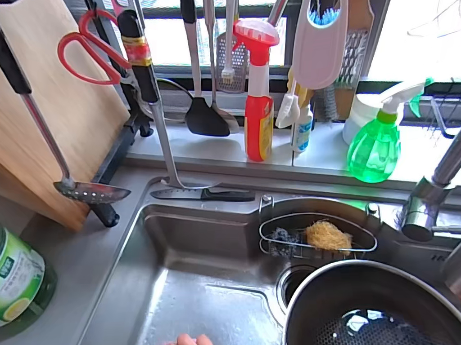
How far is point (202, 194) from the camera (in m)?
0.631
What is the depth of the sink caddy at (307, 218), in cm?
62.7
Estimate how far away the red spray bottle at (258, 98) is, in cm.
54.5
